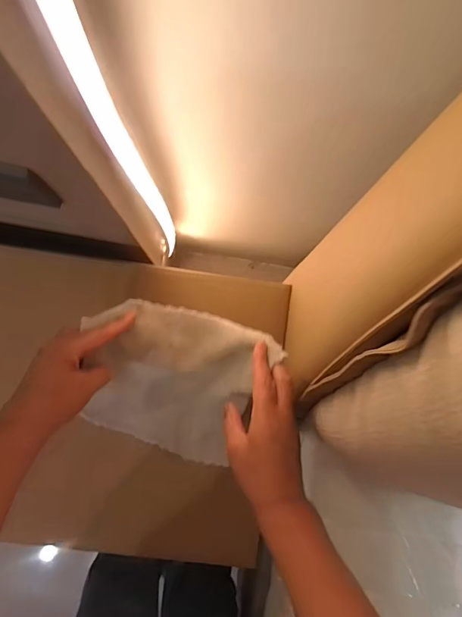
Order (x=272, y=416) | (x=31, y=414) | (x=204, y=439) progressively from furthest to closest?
(x=204, y=439) > (x=272, y=416) > (x=31, y=414)

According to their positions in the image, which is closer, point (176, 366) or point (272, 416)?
point (272, 416)

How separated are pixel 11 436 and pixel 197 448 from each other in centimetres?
26.2

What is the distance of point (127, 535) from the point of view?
1.875 ft

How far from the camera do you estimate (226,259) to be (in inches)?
40.75

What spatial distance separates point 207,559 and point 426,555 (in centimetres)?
28.3

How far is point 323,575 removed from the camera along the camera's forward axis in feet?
1.12

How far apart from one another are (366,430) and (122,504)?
389mm

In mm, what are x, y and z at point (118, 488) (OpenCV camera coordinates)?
(-153, 244, 573)

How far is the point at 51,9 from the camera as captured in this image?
19.3 centimetres

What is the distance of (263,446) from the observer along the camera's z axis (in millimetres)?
399

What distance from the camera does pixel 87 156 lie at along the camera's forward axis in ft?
1.04

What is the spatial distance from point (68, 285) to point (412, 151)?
47.3cm

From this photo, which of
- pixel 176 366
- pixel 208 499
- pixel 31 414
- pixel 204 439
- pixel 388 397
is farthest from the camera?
pixel 208 499

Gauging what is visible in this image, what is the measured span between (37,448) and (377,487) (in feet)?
1.23

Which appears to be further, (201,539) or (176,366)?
(201,539)

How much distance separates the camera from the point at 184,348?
1.594ft

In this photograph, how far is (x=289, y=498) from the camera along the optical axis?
38.4cm

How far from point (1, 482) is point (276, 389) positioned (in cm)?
24.6

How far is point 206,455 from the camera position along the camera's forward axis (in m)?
0.54

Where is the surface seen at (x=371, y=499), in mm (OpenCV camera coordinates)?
(164, 222, 492)

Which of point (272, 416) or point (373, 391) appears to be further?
point (272, 416)

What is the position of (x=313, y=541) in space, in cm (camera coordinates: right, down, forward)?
(7.0, 19.8, 35.9)
